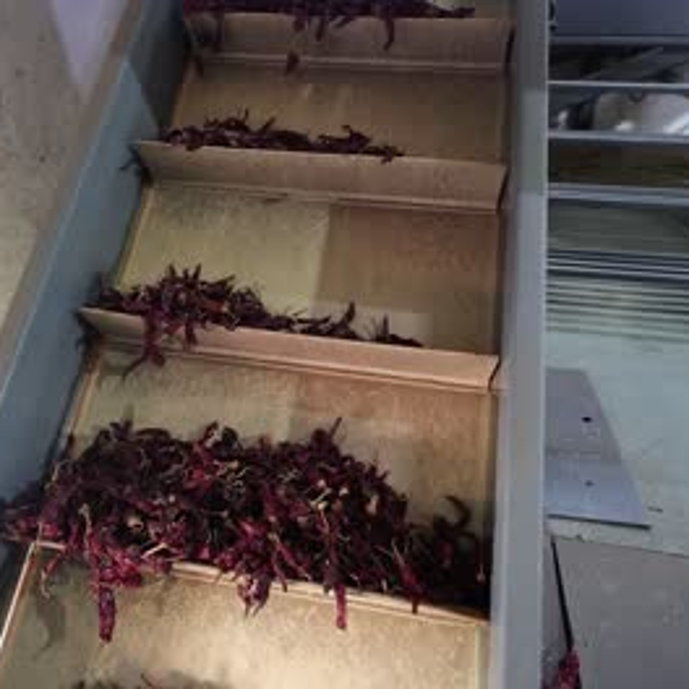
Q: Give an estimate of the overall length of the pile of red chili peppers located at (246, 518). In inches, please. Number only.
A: 21.6
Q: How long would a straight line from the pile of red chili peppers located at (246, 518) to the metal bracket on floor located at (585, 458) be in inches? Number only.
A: 29.5
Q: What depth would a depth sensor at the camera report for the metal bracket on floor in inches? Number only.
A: 53.9
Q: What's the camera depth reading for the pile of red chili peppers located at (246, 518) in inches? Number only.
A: 33.9
